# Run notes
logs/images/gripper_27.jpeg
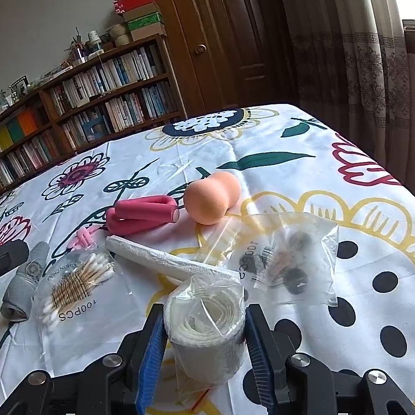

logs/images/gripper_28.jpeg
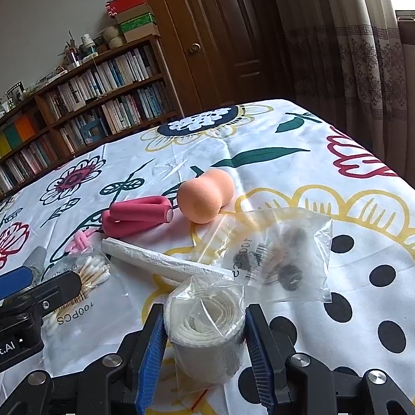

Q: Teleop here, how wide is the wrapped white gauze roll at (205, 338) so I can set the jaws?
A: Best guess: 3.1 cm.
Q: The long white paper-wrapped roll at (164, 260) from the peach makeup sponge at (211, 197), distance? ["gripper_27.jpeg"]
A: They're about 6.2 cm apart.
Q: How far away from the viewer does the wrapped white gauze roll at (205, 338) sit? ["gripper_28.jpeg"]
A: It's about 9.7 cm away.
